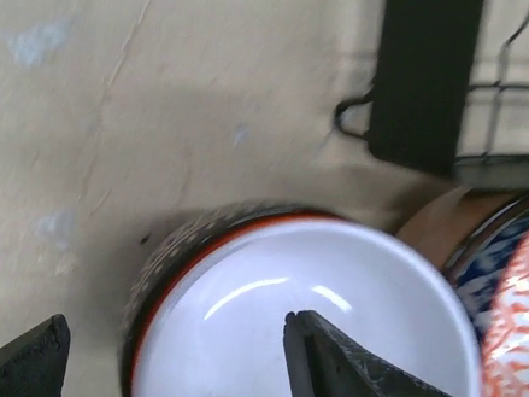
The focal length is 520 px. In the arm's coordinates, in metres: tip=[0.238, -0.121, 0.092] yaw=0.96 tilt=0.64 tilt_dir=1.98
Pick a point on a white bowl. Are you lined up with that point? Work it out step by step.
White bowl: pixel (324, 264)
Spot straight below the gripper: (172, 301)
Gap right in the image ≈ 0.054 m
Gap up in the image ≈ 0.005 m
Image right, in the arm's axes = (cos(yaw), sin(yaw)) = (cos(0.96), sin(0.96)) = (0.574, 0.819)
Image up, in the arm's axes = (-sin(yaw), cos(yaw)) = (-0.819, 0.574)
Move = gap right · image right + gap up · image up = 0.054 · (0.574, 0.819) + 0.005 · (-0.819, 0.574) = (0.027, 0.047) m
Goal = tip + move = (0.238, -0.121) + (0.027, 0.047) = (0.265, -0.074) m
Length of the move = √(0.027² + 0.047²) = 0.054 m
Lined up (within 0.02 m)? 0.054 ≥ 0.02, so no
